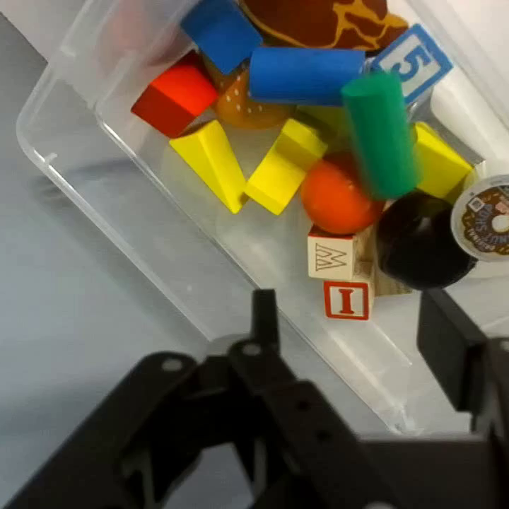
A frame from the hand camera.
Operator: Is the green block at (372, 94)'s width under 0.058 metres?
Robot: yes
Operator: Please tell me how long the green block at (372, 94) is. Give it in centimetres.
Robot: Around 6.8 centimetres, longest side.
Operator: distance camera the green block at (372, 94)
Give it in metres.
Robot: That's 0.249 metres.
